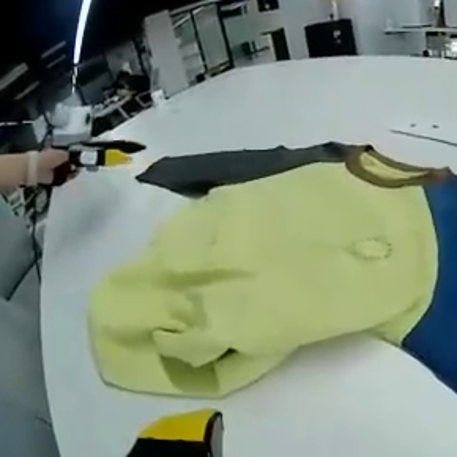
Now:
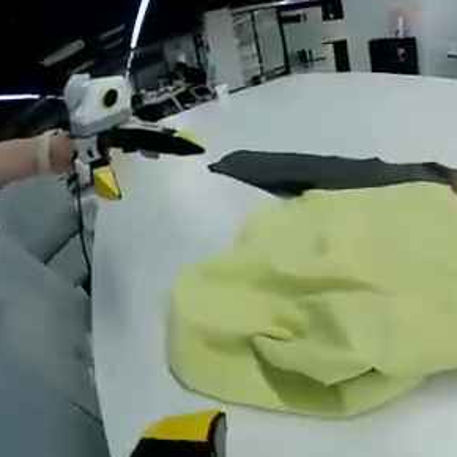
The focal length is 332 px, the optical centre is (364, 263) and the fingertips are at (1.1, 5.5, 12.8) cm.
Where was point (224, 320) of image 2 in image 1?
[127, 319]
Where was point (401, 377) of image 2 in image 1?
[261, 355]
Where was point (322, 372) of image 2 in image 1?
[195, 356]
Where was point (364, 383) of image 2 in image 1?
[230, 363]
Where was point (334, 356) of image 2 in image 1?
[202, 341]
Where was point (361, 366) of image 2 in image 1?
[223, 348]
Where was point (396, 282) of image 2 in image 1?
[272, 265]
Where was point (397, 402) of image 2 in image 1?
[265, 379]
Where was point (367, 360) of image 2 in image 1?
[229, 341]
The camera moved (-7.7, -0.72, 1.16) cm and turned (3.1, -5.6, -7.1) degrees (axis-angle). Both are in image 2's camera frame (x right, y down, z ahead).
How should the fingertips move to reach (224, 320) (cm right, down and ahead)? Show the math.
Same point in image 1: (127, 319)
Lens distortion: too large to triangulate
Depth by eye ≈ 23.5 cm
Right of the camera ≈ -10.7 cm
Down from the camera ≈ 4.4 cm
Offset = (right, down, depth) − fingertips = (-10.7, 4.4, 23.5) − (1.1, 5.5, 12.8) = (-11.8, -1.1, 10.7) cm
Would the fingertips close on that exact spot? no
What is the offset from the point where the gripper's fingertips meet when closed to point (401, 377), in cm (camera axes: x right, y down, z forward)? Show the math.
Same point in image 1: (261, 355)
Lens distortion: small
With the camera's turn undone = (261, 355) rotated by (-3.1, 5.6, 7.1) degrees = (283, 360)
Shift in x = 283 − 401 = -118 px
Pixels from centre = 283 − 364 = -81 px
Depth = (focal length × move right − pixels from centre × move ahead) ÷ shift = (332 × (-7.7) − (-81) × 1.16) ÷ (-118) = (-2556.4 − (-93.96)) ÷ (-118) = -2462.44 ÷ (-118) = 20.9 cm
Right of the camera ≈ 2.4 cm
Down from the camera ≈ 7.5 cm
Offset = (right, down, depth) − fingertips = (2.4, 7.5, 20.9) − (1.1, 5.5, 12.8) = (1.3, 2.0, 8.1) cm
Would the fingertips close on that exact spot? no
